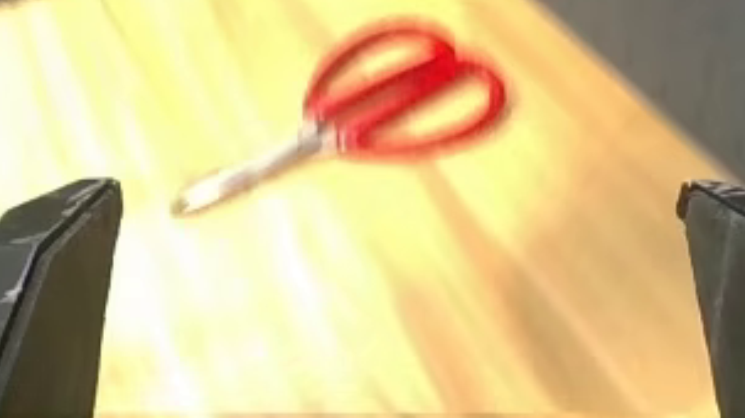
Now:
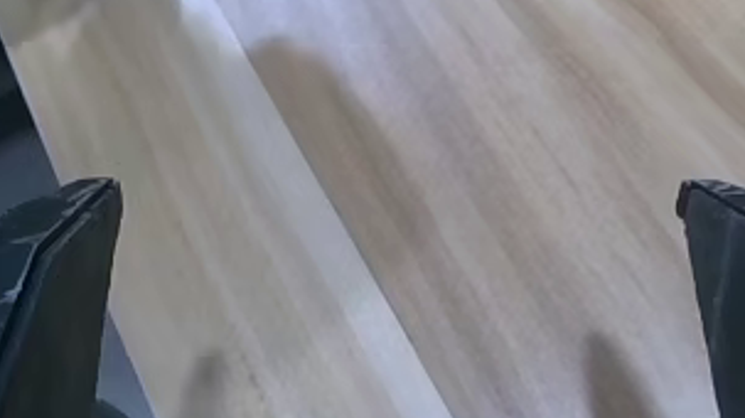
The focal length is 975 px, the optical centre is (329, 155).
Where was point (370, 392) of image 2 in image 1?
out of view
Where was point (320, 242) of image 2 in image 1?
out of view
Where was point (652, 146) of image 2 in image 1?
out of view
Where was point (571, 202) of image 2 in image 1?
out of view
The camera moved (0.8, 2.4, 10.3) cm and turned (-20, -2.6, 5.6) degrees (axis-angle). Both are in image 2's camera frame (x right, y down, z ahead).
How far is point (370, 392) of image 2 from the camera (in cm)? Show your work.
In image 1: out of view, so can't triangulate
Depth by eye ≈ 18.7 cm
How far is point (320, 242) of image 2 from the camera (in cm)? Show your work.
In image 1: out of view, so can't triangulate
Depth by eye ≈ 20.3 cm
